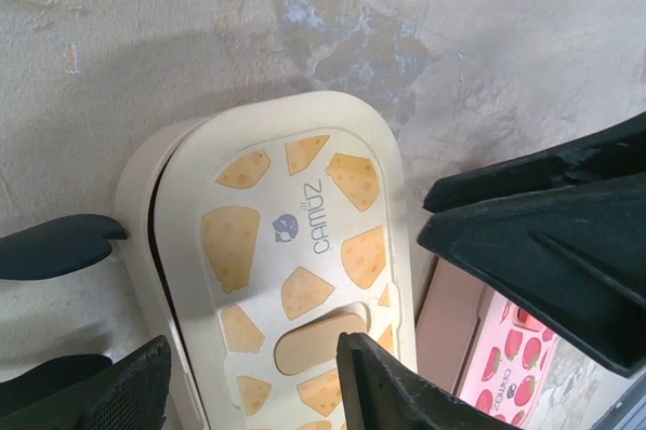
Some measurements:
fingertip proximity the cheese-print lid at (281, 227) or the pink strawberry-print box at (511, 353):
The cheese-print lid
